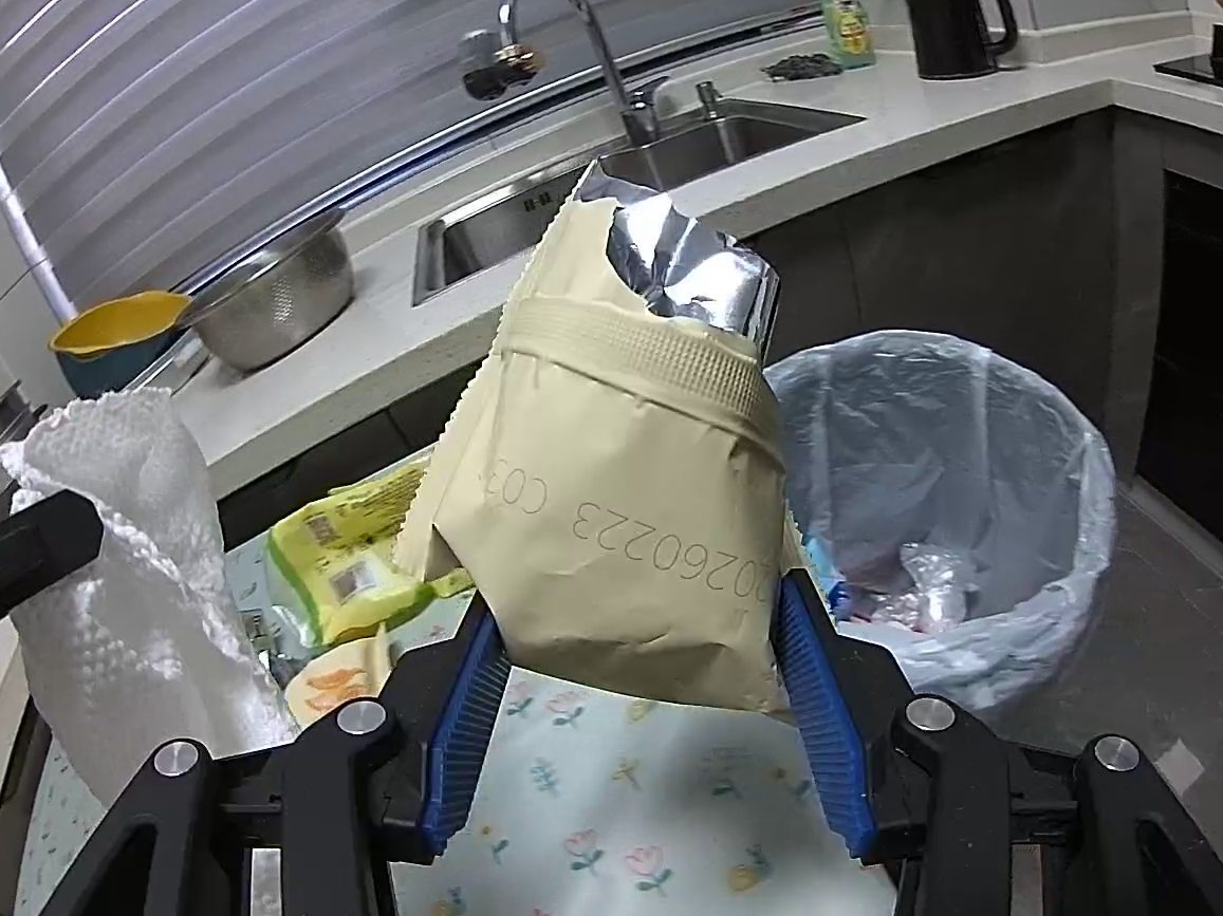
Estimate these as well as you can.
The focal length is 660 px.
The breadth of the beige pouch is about 63 millimetres.
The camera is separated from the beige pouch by 98 millimetres.
